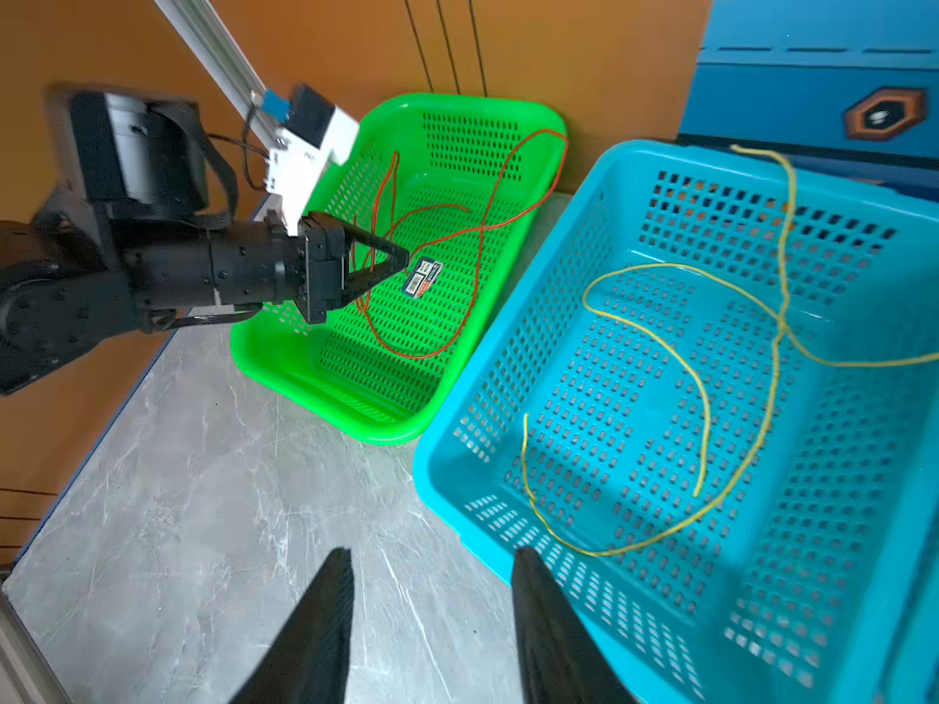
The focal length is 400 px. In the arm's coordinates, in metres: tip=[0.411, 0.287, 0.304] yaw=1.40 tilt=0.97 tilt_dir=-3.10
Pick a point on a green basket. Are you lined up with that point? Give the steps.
Green basket: at (379, 394)
Where the gripper would land if lowered straight down: (536, 565)
Offset right in the picture: about -0.161 m
Offset up in the picture: about 0.160 m
Picture right, in the arm's axes = (cos(yaw), sin(yaw)) = (cos(1.40), sin(1.40)) = (0.170, 0.985)
Picture up, in the arm's axes = (-sin(yaw), cos(yaw)) = (-0.985, 0.170)
Move = offset right * picture right + offset up * picture up = -0.161 * (0.170, 0.985) + 0.160 * (-0.985, 0.170) = (-0.185, -0.131) m
Target = tip + move = (0.411, 0.287) + (-0.185, -0.131) = (0.226, 0.156) m
Length of the move = sqrt((-0.185)^2 + (-0.131)^2) = 0.227 m
Lined up (within 0.02 m)? 0.227 >= 0.02, so no
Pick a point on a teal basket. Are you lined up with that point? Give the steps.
Teal basket: at (755, 609)
Where the gripper would land if lowered straight down: (536, 565)
Offset right in the picture: about 0.146 m
Offset up in the picture: about -0.023 m
Picture right, in the arm's axes = (cos(yaw), sin(yaw)) = (cos(1.40), sin(1.40)) = (0.170, 0.985)
Picture up, in the arm's axes = (-sin(yaw), cos(yaw)) = (-0.985, 0.170)
Move = offset right * picture right + offset up * picture up = 0.146 * (0.170, 0.985) + (-0.023) * (-0.985, 0.170) = (0.047, 0.140) m
Target = tip + move = (0.411, 0.287) + (0.047, 0.140) = (0.458, 0.427) m
Length of the move = sqrt(0.047^2 + 0.140^2) = 0.148 m
Lined up (within 0.02 m)? 0.148 >= 0.02, so no
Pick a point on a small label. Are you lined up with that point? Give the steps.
Small label: at (426, 270)
Where the gripper would land if lowered straight down: (536, 565)
Offset right in the picture: about -0.106 m
Offset up in the picture: about 0.309 m
Picture right, in the arm's axes = (cos(yaw), sin(yaw)) = (cos(1.40), sin(1.40)) = (0.170, 0.985)
Picture up, in the arm's axes = (-sin(yaw), cos(yaw)) = (-0.985, 0.170)
Move = offset right * picture right + offset up * picture up = -0.106 * (0.170, 0.985) + 0.309 * (-0.985, 0.170) = (-0.322, -0.052) m
Target = tip + move = (0.411, 0.287) + (-0.322, -0.052) = (0.089, 0.235) m
Length of the move = sqrt((-0.322)^2 + (-0.052)^2) = 0.326 m
Lined up (within 0.02 m)? 0.326 >= 0.02, so no
